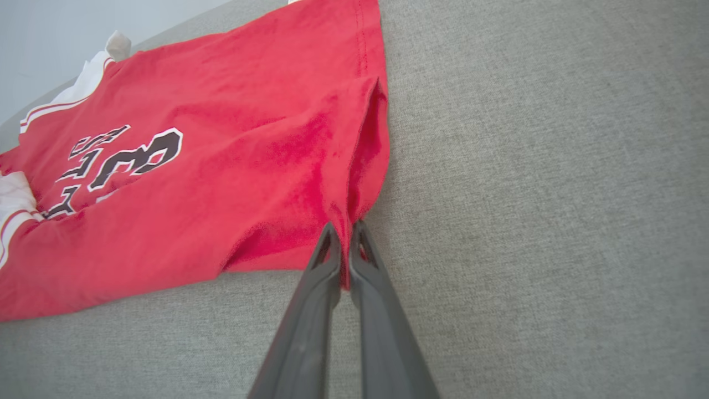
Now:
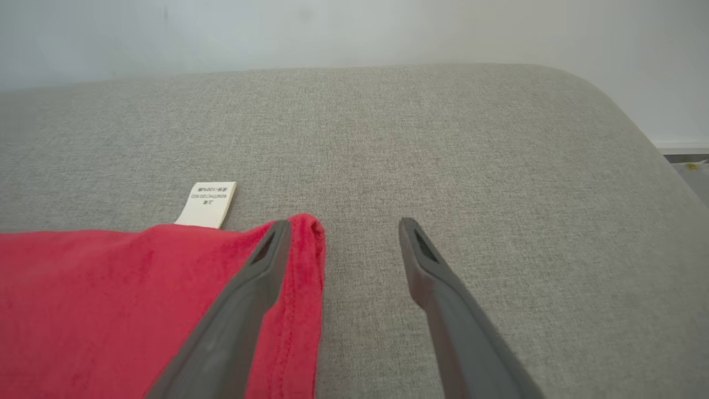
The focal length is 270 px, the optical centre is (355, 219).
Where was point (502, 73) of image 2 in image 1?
out of view
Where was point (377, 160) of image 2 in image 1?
out of view
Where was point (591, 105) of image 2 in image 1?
out of view
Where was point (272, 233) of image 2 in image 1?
on the gripper
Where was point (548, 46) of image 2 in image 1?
out of view
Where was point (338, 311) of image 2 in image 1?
[390, 13]
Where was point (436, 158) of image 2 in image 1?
out of view
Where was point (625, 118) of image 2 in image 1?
out of view
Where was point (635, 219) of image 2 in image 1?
out of view
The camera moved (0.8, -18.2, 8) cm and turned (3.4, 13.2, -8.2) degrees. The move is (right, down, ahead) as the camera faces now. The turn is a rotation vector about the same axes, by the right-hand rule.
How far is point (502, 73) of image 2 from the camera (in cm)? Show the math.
In image 1: out of view, so can't triangulate
Estimated depth ≈ 25.3 cm
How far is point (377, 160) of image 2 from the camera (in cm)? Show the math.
In image 1: out of view, so can't triangulate
Estimated depth ≈ 18.0 cm
